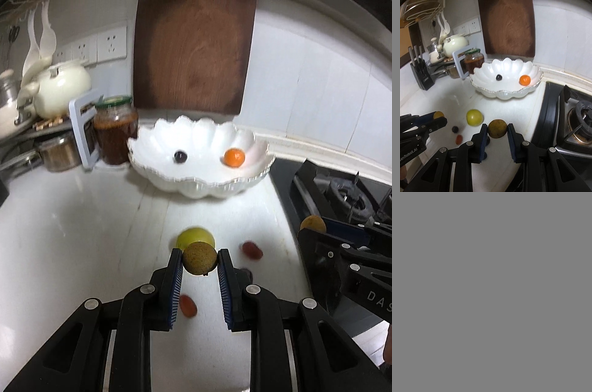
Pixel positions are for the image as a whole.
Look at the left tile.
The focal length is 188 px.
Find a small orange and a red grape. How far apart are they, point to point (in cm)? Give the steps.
Small orange: pixel (234, 157), depth ≈ 37.7 cm
Red grape: pixel (251, 250), depth ≈ 24.2 cm
Gap across the image ≈ 16.0 cm
Depth gap = 37.7 - 24.2 = 13.5 cm
Distance = √(gap across the image² + depth gap²) = √(16.0² + 13.5²) = 20.9 cm
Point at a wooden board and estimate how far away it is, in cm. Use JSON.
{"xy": [193, 53], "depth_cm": 31.7}
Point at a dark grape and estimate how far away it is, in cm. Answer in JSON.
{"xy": [180, 157], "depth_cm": 37.8}
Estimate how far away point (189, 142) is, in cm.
44.9
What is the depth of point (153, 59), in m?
0.33
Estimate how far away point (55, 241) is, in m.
0.23
